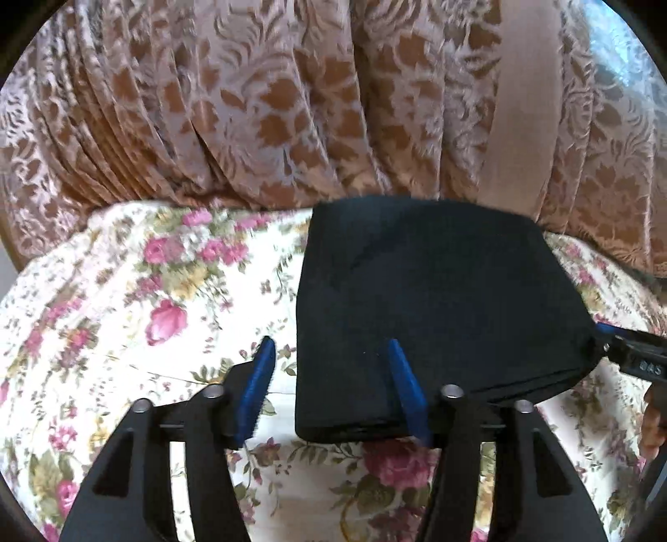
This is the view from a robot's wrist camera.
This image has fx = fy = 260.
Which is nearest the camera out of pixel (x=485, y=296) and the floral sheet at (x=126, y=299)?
Pixel (x=485, y=296)
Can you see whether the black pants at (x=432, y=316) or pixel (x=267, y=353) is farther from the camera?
The black pants at (x=432, y=316)
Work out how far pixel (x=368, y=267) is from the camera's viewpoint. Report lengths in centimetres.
20.1 centimetres
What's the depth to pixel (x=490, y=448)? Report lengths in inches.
5.2 inches
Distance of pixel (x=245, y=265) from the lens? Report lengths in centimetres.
28.2 centimetres
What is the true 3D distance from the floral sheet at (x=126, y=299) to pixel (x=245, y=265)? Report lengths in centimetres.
17.0 centimetres
